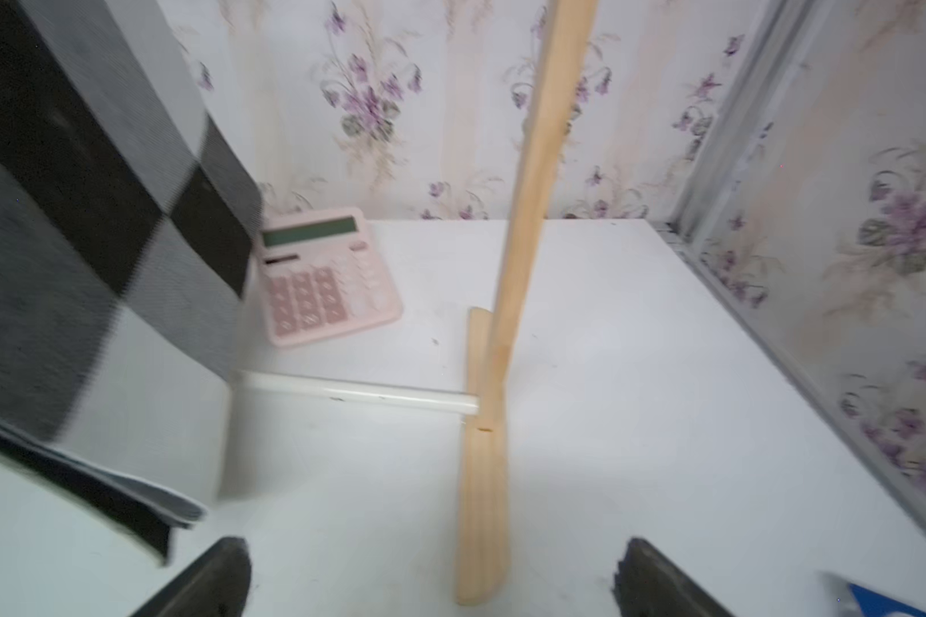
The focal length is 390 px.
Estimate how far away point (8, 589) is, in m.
0.204
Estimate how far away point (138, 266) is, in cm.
17.7
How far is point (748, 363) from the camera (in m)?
0.338
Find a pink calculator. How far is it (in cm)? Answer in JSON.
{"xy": [330, 292], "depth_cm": 36.4}
